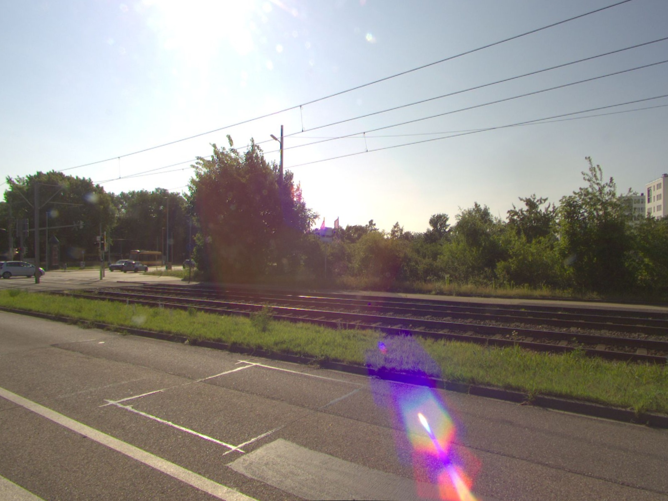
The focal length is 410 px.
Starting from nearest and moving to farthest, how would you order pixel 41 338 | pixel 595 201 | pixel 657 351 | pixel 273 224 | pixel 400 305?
pixel 657 351 < pixel 41 338 < pixel 400 305 < pixel 595 201 < pixel 273 224

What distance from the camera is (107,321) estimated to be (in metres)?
10.1

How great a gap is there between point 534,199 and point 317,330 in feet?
118

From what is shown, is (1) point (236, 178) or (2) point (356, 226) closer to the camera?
(1) point (236, 178)

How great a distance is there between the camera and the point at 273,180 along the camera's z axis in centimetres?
3158

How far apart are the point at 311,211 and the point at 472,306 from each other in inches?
699

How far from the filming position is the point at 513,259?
21.7 m

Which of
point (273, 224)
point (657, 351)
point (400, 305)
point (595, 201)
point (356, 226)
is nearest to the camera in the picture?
point (657, 351)

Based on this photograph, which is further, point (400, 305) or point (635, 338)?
point (400, 305)

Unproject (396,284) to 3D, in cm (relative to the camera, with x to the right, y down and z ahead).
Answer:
(350, 182, 2297)

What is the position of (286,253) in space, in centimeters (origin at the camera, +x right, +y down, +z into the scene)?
(-343, 21, 2960)

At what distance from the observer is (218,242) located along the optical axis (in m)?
33.0

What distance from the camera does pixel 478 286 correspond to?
2089cm

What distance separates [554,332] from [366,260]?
55.0 ft

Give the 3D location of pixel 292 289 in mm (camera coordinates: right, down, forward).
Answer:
(-2379, 2142, 23693)

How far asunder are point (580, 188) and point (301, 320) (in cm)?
1409

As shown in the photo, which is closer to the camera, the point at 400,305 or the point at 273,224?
the point at 400,305

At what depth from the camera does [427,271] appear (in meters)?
23.3

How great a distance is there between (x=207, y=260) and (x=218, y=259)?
141cm

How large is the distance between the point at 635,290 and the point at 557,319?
8050 millimetres

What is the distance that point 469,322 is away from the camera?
1085 cm

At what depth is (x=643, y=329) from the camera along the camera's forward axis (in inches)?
367

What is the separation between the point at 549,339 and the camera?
8709 millimetres
